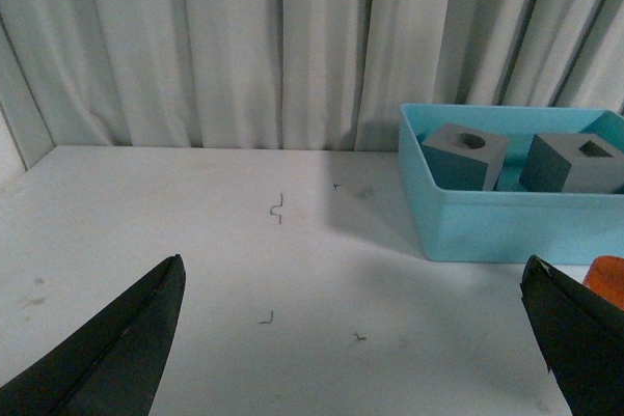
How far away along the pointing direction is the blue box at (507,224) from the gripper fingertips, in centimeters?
27.3 centimeters
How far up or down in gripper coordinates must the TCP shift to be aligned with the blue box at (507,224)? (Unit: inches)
down 7.7 inches
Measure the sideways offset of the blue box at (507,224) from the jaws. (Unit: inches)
right 8.0 inches
